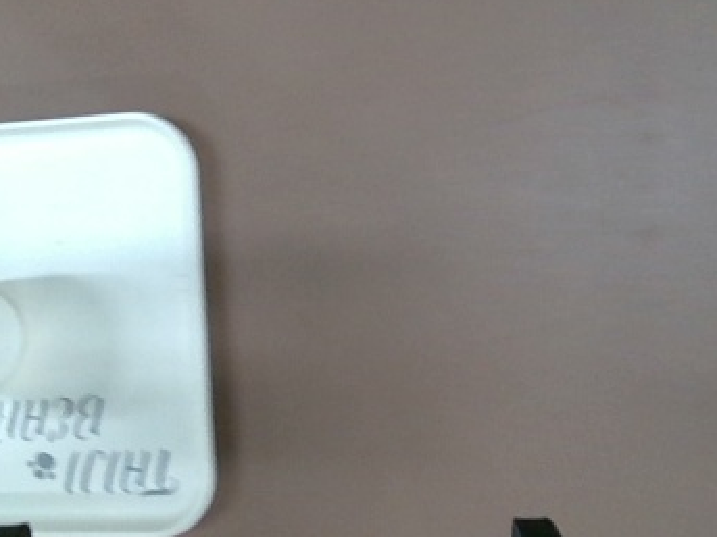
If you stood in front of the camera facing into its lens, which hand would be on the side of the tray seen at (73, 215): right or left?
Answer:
right
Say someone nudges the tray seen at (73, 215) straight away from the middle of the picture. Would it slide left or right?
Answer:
left
